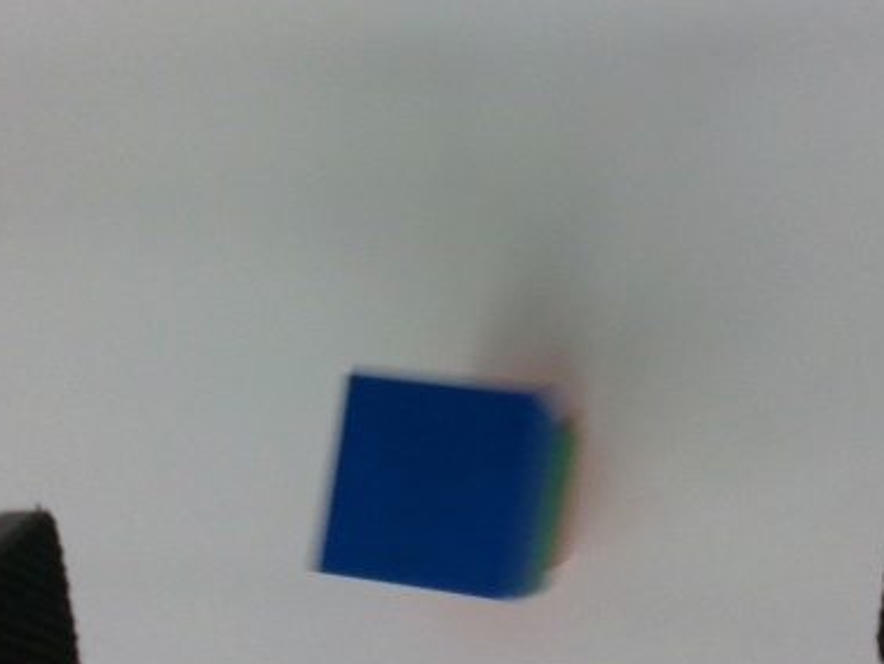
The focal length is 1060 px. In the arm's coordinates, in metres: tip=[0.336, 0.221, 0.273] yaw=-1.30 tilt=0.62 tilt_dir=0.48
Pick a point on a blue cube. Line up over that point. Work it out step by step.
Blue cube: at (451, 461)
Spot straight below the gripper: (570, 617)
Error right in the picture ≈ -0.025 m
Error up in the picture ≈ 0.039 m
Picture right, in the arm's axes = (cos(yaw), sin(yaw)) = (cos(-1.30), sin(-1.30)) = (0.267, -0.964)
Picture up, in the arm's axes = (-sin(yaw), cos(yaw)) = (0.964, 0.267)
Move = error right × picture right + error up × picture up = -0.025 × (0.267, -0.964) + 0.039 × (0.964, 0.267) = (0.031, 0.035) m
New position = tip + move = (0.336, 0.221) + (0.031, 0.035) = (0.367, 0.256) m
Length of the move = √(0.031² + 0.035²) = 0.047 m
Lined up already (within 0.02 m)? 0.047 ≥ 0.02, so no
